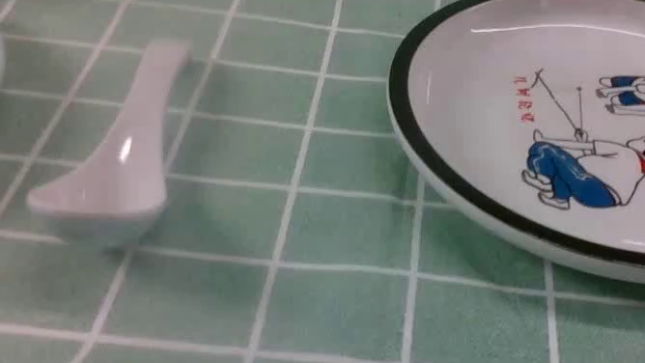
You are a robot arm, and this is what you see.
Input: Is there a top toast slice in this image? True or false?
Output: false
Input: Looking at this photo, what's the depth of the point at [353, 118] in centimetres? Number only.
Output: 37.9
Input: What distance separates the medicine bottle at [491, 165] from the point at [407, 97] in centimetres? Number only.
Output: not in the image
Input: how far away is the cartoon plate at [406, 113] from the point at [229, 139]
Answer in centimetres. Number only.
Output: 7.4
